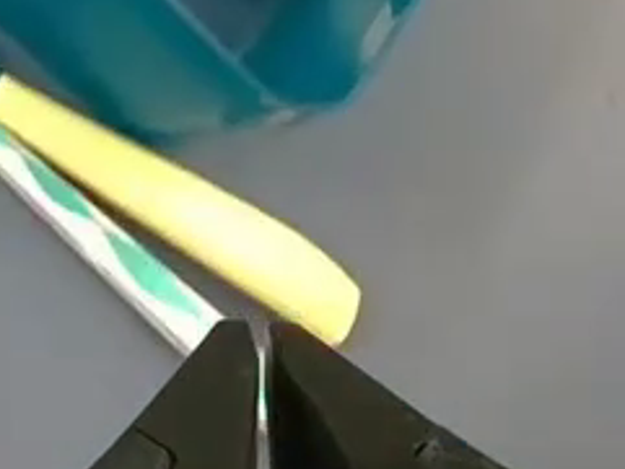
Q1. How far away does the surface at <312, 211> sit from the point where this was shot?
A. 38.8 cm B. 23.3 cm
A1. B

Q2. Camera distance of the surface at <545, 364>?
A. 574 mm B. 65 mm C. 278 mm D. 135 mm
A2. C

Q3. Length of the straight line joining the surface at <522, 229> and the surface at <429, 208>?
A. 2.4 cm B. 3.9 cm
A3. B

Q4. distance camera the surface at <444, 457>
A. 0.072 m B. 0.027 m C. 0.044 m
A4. A

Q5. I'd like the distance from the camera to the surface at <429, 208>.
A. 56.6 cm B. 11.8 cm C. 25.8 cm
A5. C

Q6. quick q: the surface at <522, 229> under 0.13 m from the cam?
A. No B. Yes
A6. A

